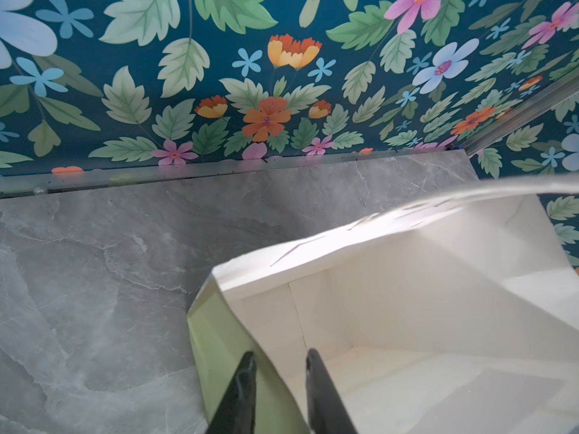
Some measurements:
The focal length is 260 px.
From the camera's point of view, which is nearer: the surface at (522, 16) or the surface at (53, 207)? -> The surface at (53, 207).
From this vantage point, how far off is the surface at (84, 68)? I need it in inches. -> 8.9 inches.
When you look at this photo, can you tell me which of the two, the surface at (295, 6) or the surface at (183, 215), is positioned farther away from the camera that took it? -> The surface at (183, 215).
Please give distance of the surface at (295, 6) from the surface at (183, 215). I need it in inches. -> 10.3 inches.
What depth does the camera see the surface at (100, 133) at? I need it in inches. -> 11.7 inches.
